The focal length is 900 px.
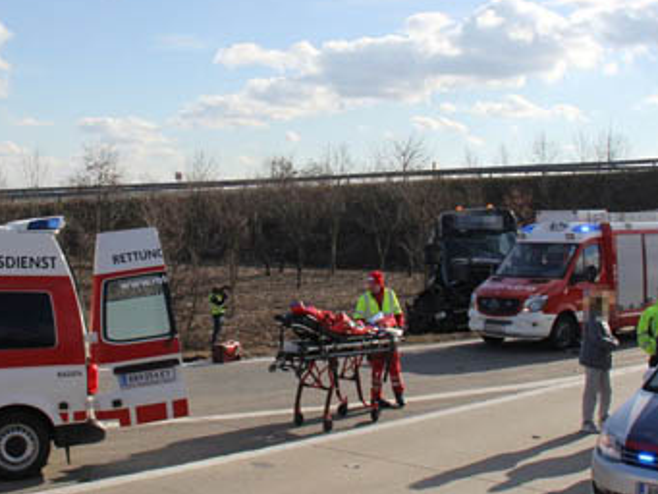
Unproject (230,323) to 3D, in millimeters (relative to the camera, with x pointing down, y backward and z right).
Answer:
(2071, -24229, -2680)

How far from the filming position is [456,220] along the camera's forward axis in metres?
25.2

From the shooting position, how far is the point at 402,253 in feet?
161

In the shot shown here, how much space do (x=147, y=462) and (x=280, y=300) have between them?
20431 millimetres

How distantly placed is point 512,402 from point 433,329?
9.88 m

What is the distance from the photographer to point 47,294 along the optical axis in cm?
906

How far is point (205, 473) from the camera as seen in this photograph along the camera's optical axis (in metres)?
9.16

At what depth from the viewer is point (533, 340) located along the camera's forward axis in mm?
20379

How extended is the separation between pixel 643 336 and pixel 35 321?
7.13 metres

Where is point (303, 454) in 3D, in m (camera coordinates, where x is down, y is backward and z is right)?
(2.32, -10.09, -0.29)

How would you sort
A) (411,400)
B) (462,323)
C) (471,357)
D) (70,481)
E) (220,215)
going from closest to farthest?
(70,481) → (411,400) → (471,357) → (462,323) → (220,215)

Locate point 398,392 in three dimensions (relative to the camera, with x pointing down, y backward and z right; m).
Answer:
(2.04, -12.79, 0.96)

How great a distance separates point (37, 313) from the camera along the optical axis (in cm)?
900

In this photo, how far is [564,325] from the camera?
1981 centimetres

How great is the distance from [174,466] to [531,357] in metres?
10.9

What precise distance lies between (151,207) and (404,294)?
427 inches

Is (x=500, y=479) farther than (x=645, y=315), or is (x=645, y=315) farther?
(x=645, y=315)

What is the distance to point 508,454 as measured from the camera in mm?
10212

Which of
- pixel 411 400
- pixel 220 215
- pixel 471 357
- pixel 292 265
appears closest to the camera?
pixel 411 400

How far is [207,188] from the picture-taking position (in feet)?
124

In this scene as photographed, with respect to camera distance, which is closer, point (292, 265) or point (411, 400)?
point (411, 400)

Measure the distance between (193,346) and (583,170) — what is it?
39746mm

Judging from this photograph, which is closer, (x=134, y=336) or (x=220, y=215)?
(x=134, y=336)
